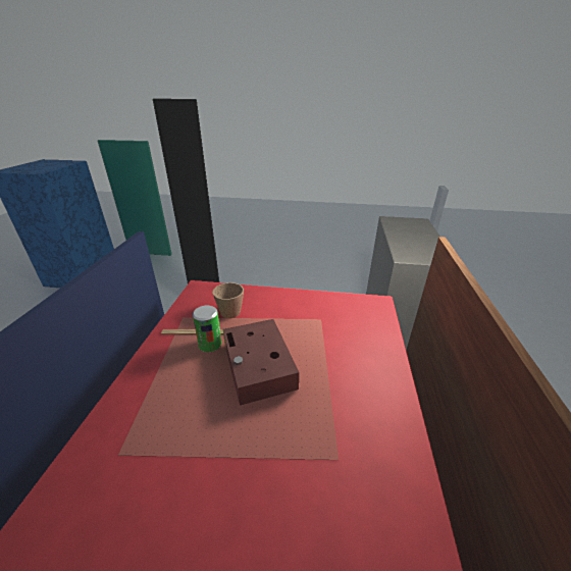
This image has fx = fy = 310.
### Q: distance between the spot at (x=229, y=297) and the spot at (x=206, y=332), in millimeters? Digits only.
230

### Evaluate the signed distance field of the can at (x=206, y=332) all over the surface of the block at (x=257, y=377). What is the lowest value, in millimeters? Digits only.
9

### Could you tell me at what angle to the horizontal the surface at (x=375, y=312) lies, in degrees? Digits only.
0

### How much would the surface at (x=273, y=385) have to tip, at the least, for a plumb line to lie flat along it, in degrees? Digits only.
0

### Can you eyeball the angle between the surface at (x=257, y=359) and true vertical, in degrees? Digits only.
90

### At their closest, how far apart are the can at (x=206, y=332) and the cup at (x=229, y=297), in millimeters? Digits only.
79

